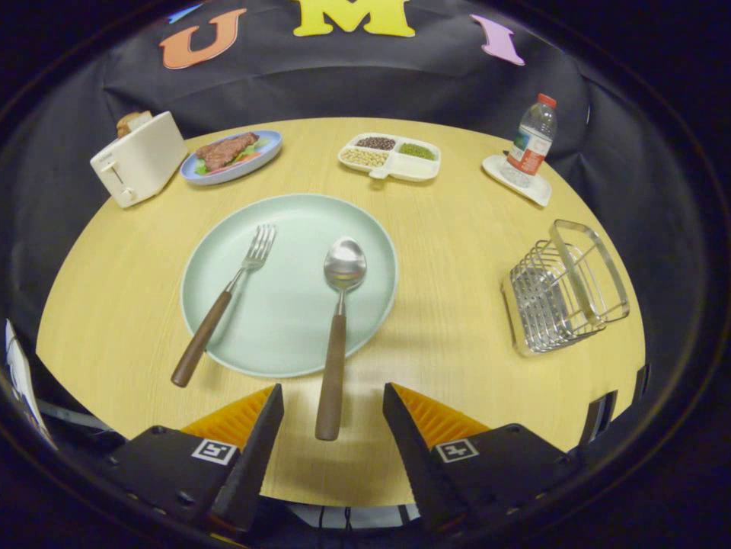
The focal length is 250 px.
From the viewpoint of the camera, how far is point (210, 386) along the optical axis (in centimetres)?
16.4

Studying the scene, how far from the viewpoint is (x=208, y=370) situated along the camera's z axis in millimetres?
172

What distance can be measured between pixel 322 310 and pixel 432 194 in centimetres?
24.6

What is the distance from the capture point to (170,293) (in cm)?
21.4

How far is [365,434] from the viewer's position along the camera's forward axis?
0.504 feet

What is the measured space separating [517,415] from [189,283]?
356 millimetres

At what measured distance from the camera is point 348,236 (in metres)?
0.251

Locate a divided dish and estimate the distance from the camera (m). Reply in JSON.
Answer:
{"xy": [390, 156], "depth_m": 0.354}

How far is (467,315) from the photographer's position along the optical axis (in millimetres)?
221

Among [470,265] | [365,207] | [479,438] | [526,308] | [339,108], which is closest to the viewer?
[479,438]

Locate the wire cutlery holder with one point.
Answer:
[562,288]

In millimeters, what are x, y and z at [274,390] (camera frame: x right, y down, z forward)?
(-53, 80, 124)

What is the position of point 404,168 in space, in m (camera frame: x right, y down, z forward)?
(0.063, -0.184, 0.340)

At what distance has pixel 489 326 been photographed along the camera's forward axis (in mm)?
214

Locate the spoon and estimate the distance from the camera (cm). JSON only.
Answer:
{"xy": [337, 328], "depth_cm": 17.7}

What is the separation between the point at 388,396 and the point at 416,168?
1.144 ft

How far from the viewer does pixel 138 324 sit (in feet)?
0.610

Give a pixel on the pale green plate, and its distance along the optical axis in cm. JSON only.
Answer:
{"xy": [303, 221], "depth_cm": 27.2}

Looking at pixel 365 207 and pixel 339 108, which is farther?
pixel 339 108

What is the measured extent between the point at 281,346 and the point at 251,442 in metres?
0.123

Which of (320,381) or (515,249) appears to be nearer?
(320,381)

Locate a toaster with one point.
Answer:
[138, 158]

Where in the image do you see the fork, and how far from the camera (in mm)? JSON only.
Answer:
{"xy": [225, 303], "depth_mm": 187}
